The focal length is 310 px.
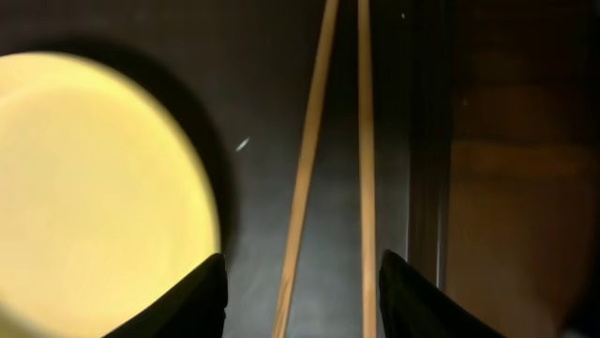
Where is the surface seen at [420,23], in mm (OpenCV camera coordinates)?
(59, -69, 145)

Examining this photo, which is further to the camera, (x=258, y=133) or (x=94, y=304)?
(x=94, y=304)

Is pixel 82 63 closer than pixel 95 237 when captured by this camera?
Yes

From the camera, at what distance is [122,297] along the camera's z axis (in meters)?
0.179

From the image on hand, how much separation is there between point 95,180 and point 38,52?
0.077 metres

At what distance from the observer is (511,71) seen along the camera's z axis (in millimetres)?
147

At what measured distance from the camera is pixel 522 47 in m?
0.145

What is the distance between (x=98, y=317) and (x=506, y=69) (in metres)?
0.264

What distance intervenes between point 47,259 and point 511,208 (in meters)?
0.263

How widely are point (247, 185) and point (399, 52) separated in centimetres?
10.3

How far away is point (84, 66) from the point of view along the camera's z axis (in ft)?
0.470

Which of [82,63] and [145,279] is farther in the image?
[145,279]

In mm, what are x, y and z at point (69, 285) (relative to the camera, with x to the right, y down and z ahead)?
(-137, 71, 182)

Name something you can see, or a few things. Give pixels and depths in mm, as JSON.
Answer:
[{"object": "chopsticks", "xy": [307, 169], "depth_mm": 157}]

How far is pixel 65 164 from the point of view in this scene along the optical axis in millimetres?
171

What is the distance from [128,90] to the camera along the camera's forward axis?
0.470 feet

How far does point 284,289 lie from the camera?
0.549 feet

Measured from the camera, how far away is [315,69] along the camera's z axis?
15.2 cm
